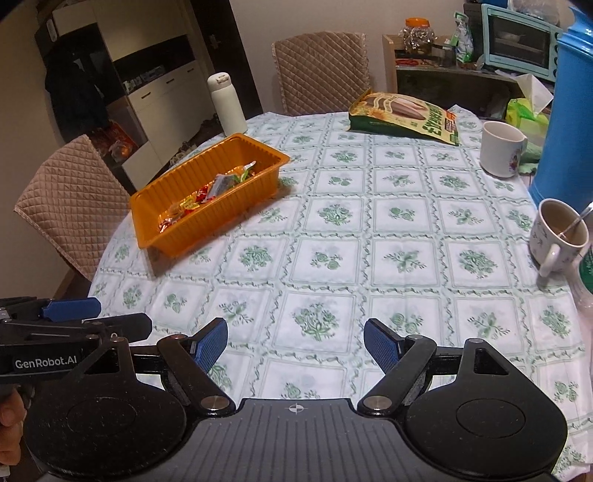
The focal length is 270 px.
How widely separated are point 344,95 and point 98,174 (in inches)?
44.56

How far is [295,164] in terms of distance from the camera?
1.748ft

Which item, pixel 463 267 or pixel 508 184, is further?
pixel 508 184

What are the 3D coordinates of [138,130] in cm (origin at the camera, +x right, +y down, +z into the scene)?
(-136.4, -108.6, 193.7)

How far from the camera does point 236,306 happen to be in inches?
13.41

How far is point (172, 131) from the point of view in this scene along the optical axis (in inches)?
92.17

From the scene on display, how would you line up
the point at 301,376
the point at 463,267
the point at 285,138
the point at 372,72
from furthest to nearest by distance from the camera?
the point at 372,72, the point at 285,138, the point at 463,267, the point at 301,376

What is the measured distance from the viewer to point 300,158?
1.781ft

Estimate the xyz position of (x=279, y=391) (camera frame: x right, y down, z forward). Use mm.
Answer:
(-17, 138, 258)

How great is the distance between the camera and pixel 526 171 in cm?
37.9

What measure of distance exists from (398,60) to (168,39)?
252.3 cm

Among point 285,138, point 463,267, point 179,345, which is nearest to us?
point 179,345

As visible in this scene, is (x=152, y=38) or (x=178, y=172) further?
(x=152, y=38)

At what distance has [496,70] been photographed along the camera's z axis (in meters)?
0.721

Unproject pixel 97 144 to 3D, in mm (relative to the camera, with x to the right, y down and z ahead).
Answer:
(-1764, -999, 1852)

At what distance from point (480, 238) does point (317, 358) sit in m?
0.270

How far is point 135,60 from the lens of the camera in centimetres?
172.9

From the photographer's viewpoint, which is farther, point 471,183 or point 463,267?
point 471,183

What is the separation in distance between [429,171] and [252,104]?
122.45 inches

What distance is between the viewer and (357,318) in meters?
0.294

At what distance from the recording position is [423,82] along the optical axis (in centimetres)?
110.8

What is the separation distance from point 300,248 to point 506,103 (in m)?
1.225

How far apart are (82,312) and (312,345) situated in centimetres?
22.9
